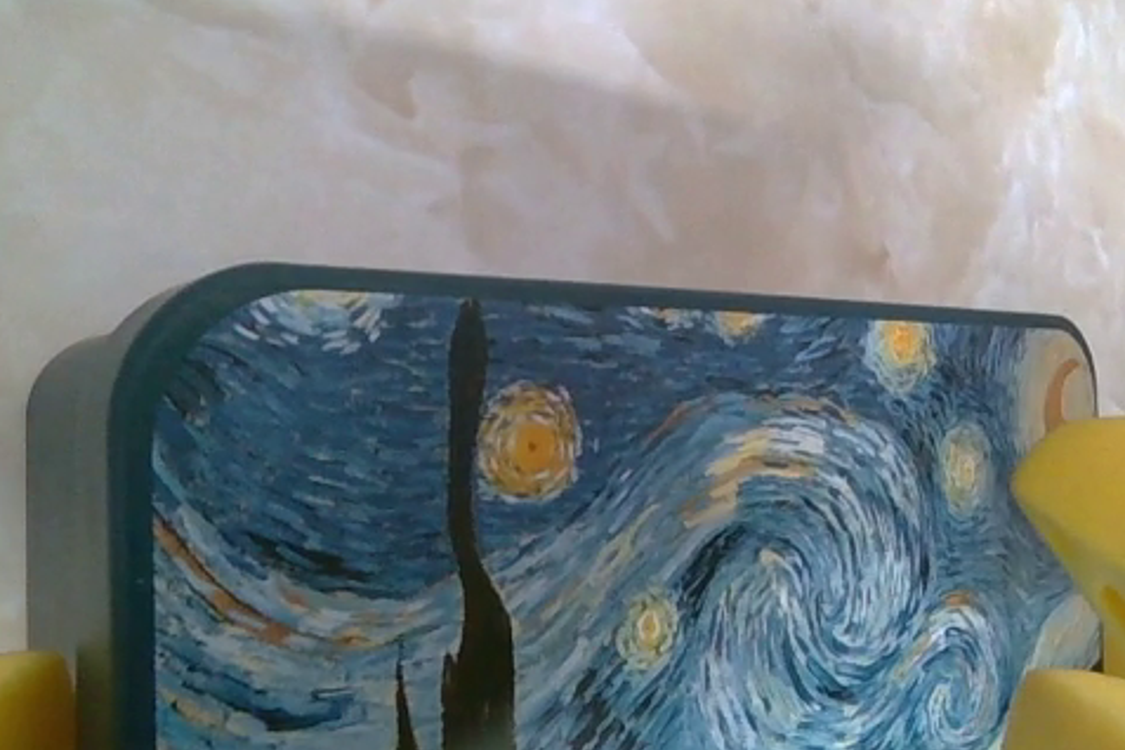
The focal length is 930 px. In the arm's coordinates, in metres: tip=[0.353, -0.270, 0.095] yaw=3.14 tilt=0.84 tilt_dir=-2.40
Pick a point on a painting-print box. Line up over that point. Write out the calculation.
Painting-print box: pixel (472, 600)
Spot straight below the gripper: (526, 702)
Error right in the picture ≈ -0.006 m
Error up in the picture ≈ 0.011 m
Picture right, in the arm's axes = (cos(yaw), sin(yaw)) = (cos(3.14), sin(3.14)) = (-1.000, 0.002)
Picture up, in the arm's axes = (-sin(yaw), cos(yaw)) = (-0.002, -1.000)
Move = error right × picture right + error up × picture up = -0.006 × (-1.000, 0.002) + 0.011 × (-0.002, -1.000) = (0.006, -0.011) m
Target = tip + move = (0.353, -0.270) + (0.006, -0.011) = (0.359, -0.281) m
Length of the move = √(0.006² + (-0.011)²) = 0.013 m
Lined up already (within 0.02 m)? 0.013 < 0.02, so yes
